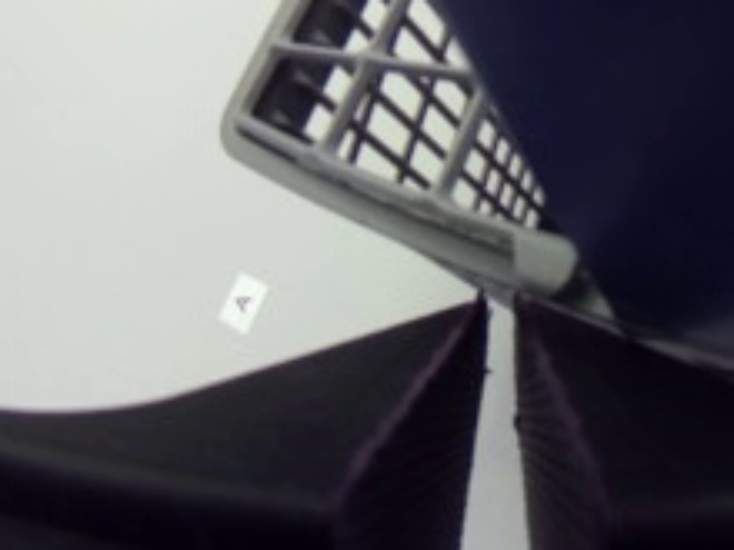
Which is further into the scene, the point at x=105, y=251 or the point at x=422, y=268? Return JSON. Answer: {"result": "point at x=105, y=251"}
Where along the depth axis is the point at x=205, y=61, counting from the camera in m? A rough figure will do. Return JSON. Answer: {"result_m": 0.31}
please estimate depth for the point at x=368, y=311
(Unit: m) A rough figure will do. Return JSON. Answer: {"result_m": 0.23}
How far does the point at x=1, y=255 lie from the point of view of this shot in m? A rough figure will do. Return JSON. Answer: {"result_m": 0.35}
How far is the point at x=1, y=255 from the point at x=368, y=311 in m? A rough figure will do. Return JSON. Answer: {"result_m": 0.22}
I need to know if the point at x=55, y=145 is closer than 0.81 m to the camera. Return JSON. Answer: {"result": true}
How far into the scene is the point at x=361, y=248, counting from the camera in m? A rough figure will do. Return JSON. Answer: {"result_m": 0.24}
